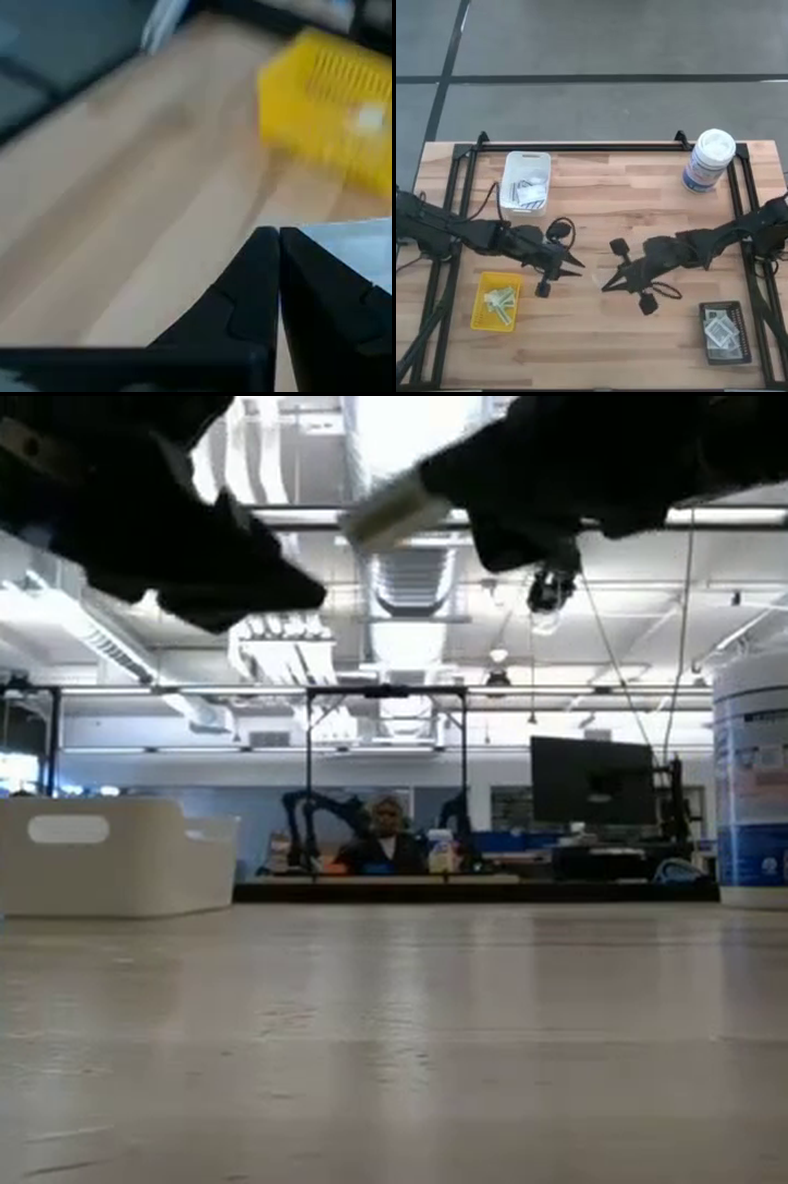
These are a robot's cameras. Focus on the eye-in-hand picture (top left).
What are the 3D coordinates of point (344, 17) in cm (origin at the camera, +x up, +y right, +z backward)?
(22.4, 18.6, -55.6)

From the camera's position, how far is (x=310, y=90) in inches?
17.52

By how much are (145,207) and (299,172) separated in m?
0.13

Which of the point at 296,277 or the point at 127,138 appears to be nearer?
the point at 296,277

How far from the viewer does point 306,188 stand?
14.16 inches

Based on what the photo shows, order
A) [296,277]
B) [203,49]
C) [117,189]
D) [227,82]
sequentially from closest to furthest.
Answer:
[296,277] < [117,189] < [227,82] < [203,49]

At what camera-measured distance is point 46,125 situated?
1.238 feet

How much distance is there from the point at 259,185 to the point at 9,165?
0.595ft

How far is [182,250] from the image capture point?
305 mm

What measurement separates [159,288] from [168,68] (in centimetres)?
25.2

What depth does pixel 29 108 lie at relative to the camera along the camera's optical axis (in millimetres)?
391

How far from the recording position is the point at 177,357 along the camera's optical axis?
36 mm

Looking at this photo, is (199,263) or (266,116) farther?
(266,116)

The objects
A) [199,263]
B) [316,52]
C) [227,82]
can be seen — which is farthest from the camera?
[227,82]

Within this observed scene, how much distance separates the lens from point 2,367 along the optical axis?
0.04m

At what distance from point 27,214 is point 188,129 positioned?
0.15m

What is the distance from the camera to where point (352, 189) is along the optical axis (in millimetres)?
364

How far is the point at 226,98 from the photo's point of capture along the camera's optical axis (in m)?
0.43

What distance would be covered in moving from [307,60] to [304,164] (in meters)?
0.11

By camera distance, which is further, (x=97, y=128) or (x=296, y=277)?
(x=97, y=128)

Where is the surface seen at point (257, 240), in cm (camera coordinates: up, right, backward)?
(-0.9, 1.3, -9.7)

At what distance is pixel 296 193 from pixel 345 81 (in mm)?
142

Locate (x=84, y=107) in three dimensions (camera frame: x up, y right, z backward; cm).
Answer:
(7.5, -9.3, -40.0)
